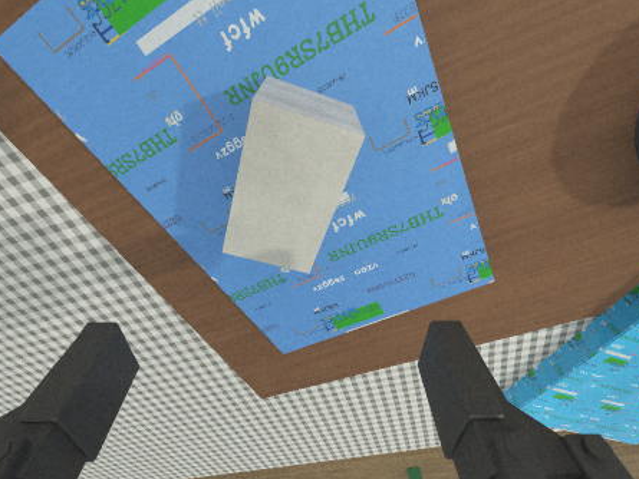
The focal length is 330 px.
the book at x=187, y=114 camera range = 155mm
the block at x=290, y=174 camera range = 125mm
the spot at pixel x=603, y=201 camera range = 198mm
the spot at pixel x=378, y=152 camera range = 167mm
the spot at pixel x=368, y=177 camera range = 174mm
the spot at pixel x=503, y=227 camera range = 207mm
sensor-to-spot at pixel x=320, y=438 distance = 362mm
depth reading for the spot at pixel x=82, y=112 = 153mm
